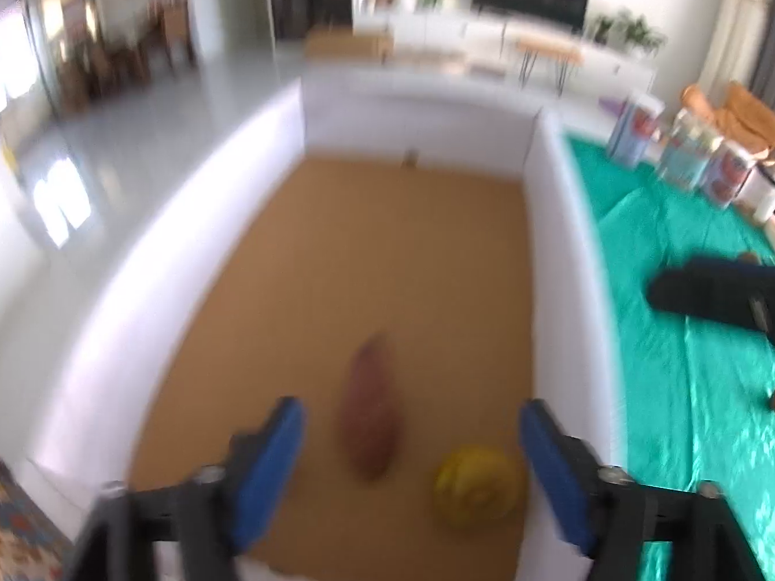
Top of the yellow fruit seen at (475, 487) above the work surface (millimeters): 36
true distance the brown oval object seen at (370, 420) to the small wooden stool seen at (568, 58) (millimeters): 2809
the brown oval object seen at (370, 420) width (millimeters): 42
